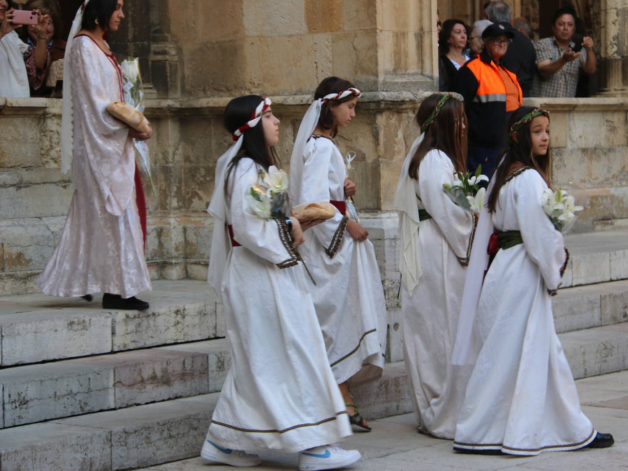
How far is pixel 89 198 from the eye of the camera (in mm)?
10819

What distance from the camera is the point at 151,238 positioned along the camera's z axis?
1398cm

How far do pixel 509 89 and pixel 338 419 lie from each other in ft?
23.1

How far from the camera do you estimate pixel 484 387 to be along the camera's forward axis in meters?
9.16

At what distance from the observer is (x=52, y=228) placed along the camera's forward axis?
12682mm

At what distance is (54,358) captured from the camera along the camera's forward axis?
9.87 m

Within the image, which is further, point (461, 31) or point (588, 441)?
point (461, 31)

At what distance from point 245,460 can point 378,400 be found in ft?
7.12

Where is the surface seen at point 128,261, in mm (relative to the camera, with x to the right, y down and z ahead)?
(-1112, 156, 10701)

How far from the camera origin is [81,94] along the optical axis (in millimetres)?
10854

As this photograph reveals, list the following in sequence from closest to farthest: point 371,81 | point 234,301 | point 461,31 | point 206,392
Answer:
1. point 234,301
2. point 206,392
3. point 371,81
4. point 461,31

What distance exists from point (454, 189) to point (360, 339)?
103 cm

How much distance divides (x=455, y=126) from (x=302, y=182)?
95 centimetres

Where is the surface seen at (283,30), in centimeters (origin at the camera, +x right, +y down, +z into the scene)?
(-23, -158, 1371)

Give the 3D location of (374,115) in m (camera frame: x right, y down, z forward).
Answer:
(0.44, -0.87, 12.93)

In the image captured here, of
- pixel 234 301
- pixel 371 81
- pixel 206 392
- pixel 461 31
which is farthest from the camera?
pixel 461 31

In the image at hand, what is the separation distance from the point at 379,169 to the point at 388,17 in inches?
44.7

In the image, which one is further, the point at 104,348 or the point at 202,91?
the point at 202,91

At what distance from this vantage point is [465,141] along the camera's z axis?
10.3 meters

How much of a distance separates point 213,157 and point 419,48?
1930 millimetres

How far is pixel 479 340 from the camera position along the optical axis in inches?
371

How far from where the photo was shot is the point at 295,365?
8464mm

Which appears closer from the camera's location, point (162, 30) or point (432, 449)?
point (432, 449)
